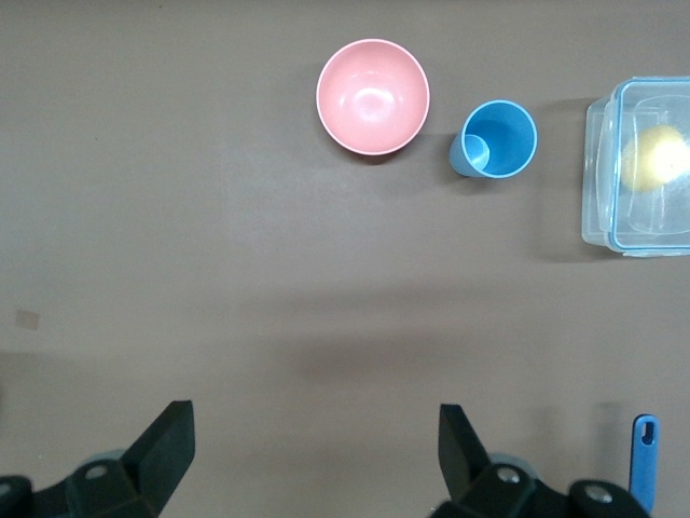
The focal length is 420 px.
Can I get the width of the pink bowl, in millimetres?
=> 137
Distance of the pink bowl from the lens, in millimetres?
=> 533
